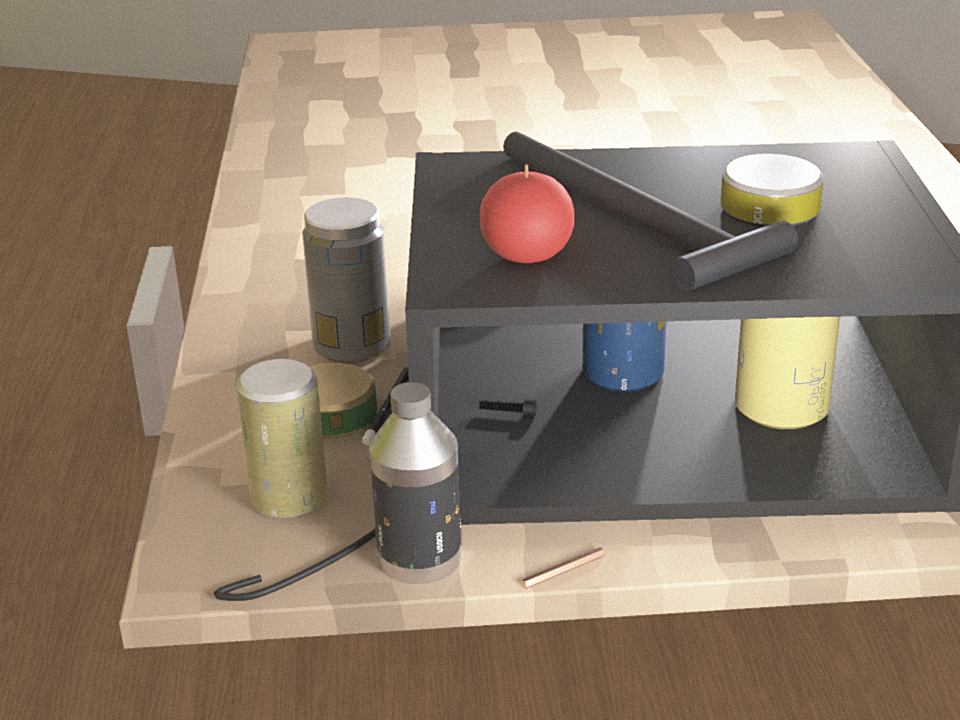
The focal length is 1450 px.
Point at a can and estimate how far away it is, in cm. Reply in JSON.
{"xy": [282, 438], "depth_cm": 117.6}
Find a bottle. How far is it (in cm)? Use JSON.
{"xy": [415, 490], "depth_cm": 109.7}
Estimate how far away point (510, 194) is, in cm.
113.2
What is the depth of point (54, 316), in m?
3.492
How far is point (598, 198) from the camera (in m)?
1.253
